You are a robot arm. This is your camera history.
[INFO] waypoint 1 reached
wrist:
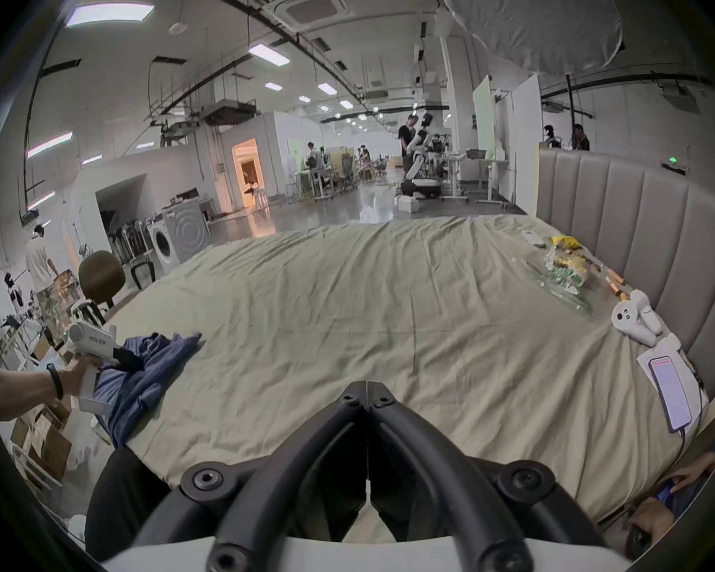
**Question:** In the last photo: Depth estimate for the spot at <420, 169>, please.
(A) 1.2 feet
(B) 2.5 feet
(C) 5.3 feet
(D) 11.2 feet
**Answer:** D

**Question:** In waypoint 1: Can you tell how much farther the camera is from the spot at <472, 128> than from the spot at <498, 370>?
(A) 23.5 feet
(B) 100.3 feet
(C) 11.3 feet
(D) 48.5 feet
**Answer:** C

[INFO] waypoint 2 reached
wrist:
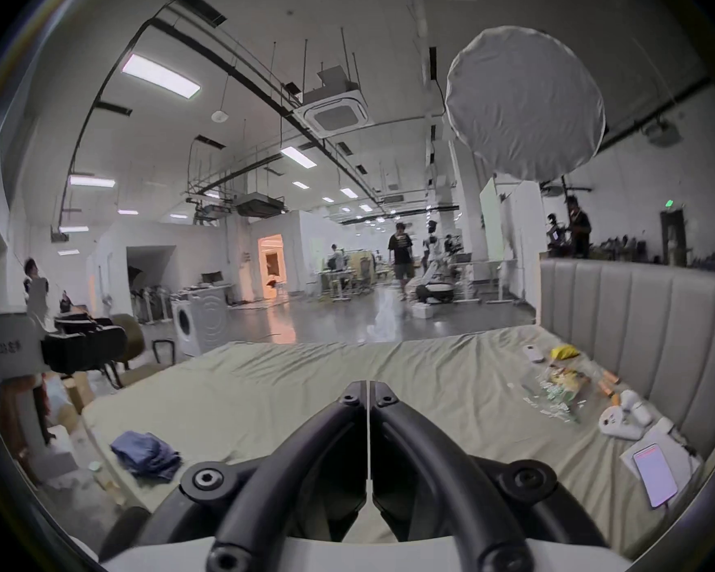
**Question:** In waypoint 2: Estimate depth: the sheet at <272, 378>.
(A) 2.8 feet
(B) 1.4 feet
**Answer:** A

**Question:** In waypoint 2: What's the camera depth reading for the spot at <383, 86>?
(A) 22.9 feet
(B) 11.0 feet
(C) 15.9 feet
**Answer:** B

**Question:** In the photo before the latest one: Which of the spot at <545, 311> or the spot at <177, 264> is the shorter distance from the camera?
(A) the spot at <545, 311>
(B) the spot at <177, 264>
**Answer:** A

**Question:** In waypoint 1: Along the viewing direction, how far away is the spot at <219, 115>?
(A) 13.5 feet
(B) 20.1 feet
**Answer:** A

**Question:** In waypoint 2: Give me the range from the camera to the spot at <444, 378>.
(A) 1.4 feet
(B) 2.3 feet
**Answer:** B

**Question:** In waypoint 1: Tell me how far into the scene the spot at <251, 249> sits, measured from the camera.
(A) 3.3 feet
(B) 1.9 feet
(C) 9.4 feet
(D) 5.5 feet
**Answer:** A

